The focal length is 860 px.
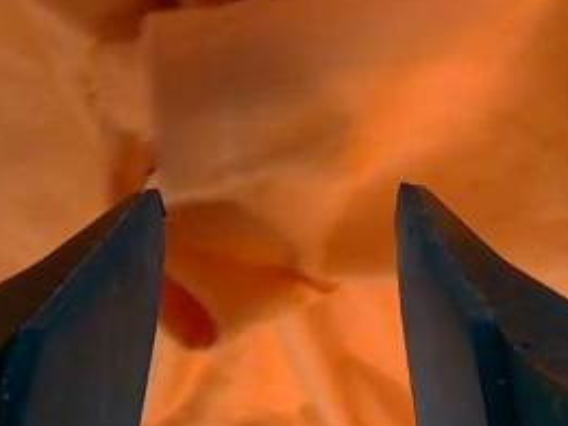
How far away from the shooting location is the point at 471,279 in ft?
0.33

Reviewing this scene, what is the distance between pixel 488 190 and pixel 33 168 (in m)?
0.12

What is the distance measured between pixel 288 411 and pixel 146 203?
146mm

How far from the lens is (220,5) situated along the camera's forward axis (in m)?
0.17

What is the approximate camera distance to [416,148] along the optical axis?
0.18 metres

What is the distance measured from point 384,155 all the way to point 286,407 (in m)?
0.11

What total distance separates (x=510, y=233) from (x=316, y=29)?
59 millimetres

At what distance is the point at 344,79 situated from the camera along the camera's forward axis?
160 millimetres

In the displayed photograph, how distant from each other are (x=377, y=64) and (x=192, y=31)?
0.115ft

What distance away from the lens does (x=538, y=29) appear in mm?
158

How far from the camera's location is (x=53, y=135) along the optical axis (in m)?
0.22

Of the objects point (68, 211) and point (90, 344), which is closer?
point (90, 344)

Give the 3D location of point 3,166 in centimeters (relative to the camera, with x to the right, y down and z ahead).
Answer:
(-7.3, -1.3, 22.7)

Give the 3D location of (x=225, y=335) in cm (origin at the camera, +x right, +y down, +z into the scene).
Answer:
(-1.3, 2.8, 20.6)

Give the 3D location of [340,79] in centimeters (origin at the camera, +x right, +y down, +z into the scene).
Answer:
(1.1, -2.5, 15.9)

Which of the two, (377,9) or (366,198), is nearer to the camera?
(377,9)

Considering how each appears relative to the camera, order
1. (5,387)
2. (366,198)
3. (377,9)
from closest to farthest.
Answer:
(5,387), (377,9), (366,198)

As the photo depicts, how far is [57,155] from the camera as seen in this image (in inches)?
8.80

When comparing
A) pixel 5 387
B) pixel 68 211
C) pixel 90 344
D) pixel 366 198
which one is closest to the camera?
pixel 5 387

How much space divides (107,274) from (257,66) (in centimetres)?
6.2

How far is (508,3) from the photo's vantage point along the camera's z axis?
0.508 ft

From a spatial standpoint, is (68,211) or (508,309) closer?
(508,309)

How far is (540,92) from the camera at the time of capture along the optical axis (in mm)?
164
